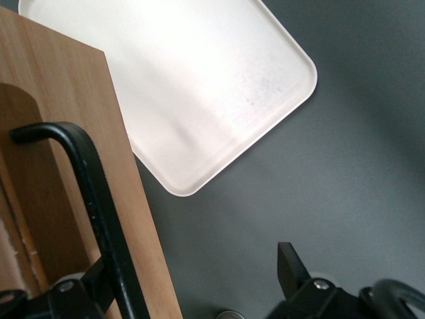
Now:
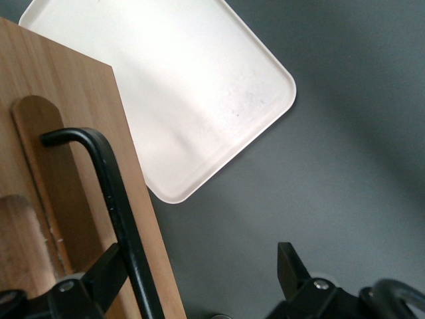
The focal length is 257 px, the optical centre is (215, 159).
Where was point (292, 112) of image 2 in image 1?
[312, 101]
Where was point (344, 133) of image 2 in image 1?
[367, 124]
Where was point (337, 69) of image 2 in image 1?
[362, 55]
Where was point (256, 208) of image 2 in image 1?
[269, 202]
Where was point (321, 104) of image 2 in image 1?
[343, 92]
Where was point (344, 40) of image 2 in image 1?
[373, 22]
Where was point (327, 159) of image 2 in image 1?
[347, 152]
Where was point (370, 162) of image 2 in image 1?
[394, 156]
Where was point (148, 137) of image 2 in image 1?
[156, 126]
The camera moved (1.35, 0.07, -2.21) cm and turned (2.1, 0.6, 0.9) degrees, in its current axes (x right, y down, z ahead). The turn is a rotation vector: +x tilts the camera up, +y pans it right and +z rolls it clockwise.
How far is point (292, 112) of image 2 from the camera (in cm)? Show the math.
Match in image 1: (312, 101)
Lens distortion: small
With the camera's turn undone = (312, 101) rotated by (-2.1, -0.6, -0.9) degrees = (307, 110)
Shift in x = 307 - 292 = 15 px
Pixels from centre = 307 - 215 = 92 px
Depth = (focal length * move right - pixels from centre * move ahead) / shift = (257 * 1.35 - 92 * (-2.21)) / 15 = (346.95 - (-203.32)) / 15 = 550.27 / 15 = 36.7 cm
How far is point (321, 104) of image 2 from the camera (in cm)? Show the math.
Match in image 1: (343, 92)
Lens distortion: small
With the camera's turn undone = (343, 92) rotated by (-2.1, -0.6, -0.9) degrees = (338, 100)
Shift in x = 338 - 321 = 17 px
Pixels from centre = 338 - 215 = 123 px
Depth = (focal length * move right - pixels from centre * move ahead) / shift = (257 * 1.35 - 123 * (-2.21)) / 17 = (346.95 - (-271.83)) / 17 = 618.78 / 17 = 36.4 cm
